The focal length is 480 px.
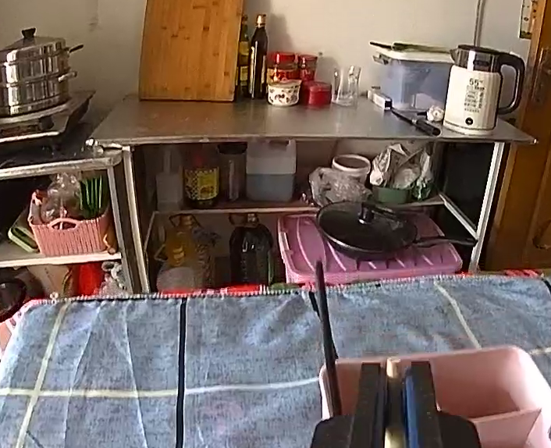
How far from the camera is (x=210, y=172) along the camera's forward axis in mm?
1518

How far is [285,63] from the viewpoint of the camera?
57.81 inches

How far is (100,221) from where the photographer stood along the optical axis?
1.191m

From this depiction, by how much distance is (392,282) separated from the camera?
2.003 feet

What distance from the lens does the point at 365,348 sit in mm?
503

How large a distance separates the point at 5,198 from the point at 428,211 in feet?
4.602

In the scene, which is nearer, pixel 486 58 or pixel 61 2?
pixel 486 58

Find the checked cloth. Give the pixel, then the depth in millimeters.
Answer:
(103,419), 418 millimeters

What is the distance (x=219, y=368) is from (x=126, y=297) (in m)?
0.175

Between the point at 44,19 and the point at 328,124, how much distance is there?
1.020 metres

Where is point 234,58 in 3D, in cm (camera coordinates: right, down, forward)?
(-14.3, -50.5, 142.8)

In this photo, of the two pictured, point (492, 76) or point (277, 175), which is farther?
point (277, 175)

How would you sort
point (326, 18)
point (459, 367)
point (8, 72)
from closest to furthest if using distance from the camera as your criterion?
point (459, 367)
point (8, 72)
point (326, 18)

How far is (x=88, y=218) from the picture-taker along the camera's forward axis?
3.914 ft

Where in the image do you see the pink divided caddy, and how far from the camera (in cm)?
(509, 388), 30.2 cm

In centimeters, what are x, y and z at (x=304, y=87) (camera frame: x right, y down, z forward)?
(8.0, -42.9, 147.4)

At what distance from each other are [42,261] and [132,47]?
71.3cm

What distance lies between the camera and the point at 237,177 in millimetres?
1556

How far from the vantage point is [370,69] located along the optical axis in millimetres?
1546
